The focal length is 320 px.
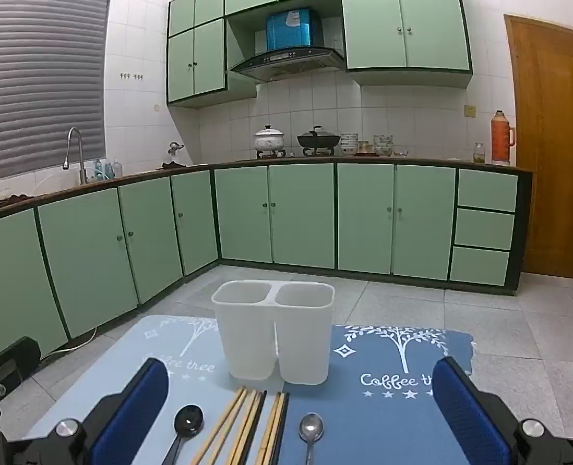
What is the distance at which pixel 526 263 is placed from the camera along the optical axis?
1.988 meters

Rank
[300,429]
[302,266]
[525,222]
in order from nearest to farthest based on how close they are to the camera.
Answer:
[300,429] → [525,222] → [302,266]

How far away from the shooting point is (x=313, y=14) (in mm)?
2080

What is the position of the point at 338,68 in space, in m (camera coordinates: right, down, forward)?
(0.393, -1.309, 2.274)

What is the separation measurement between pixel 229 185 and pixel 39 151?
4.609ft

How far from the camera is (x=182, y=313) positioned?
172.9cm

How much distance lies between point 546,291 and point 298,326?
7.153 ft

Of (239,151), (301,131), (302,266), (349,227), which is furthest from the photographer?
(239,151)

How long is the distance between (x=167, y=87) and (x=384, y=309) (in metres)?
2.485

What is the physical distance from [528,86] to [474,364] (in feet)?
6.678

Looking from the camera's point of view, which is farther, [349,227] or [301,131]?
[301,131]

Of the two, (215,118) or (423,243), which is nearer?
(423,243)

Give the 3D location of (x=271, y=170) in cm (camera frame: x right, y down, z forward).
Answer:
(-10.5, -42.0, 214.6)

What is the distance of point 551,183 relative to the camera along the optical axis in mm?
1774

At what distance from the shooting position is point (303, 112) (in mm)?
2497

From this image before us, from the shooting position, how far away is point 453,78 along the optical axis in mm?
1723

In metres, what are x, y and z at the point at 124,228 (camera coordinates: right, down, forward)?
(-0.896, -0.043, 1.616)

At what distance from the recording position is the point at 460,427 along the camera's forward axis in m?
0.078

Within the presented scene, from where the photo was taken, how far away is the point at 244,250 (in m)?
2.405

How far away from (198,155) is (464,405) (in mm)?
3136

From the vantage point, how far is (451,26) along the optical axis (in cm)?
148.3

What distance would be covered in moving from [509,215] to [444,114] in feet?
3.035
